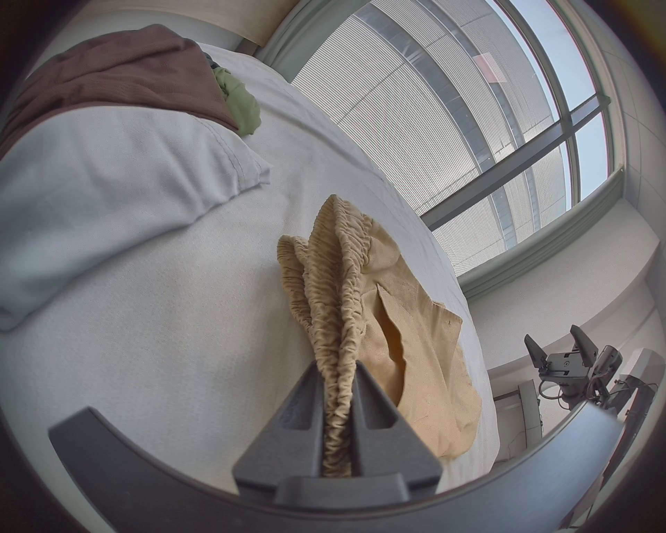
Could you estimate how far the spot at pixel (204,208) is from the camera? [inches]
The depth is 4.1 in.
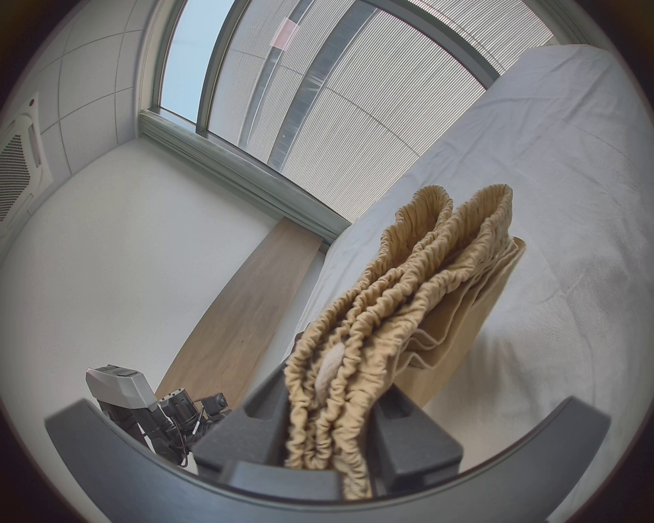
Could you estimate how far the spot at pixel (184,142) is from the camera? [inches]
The depth is 43.0 in.
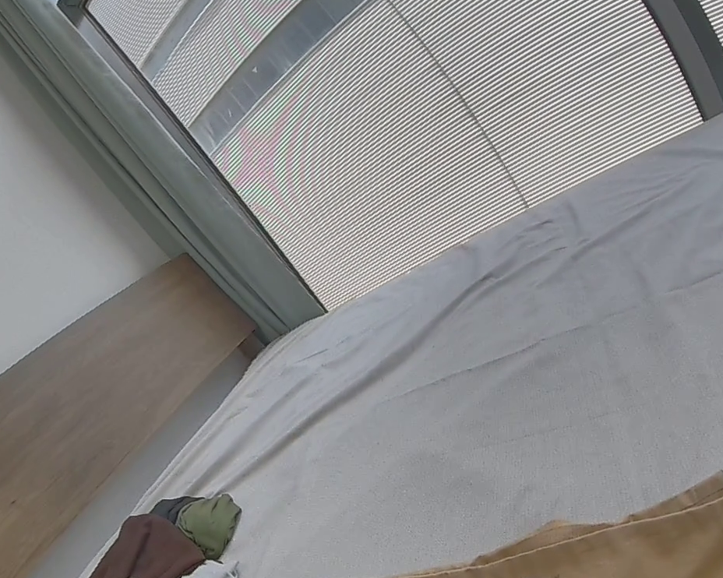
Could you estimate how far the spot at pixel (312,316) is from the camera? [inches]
The depth is 55.9 in.
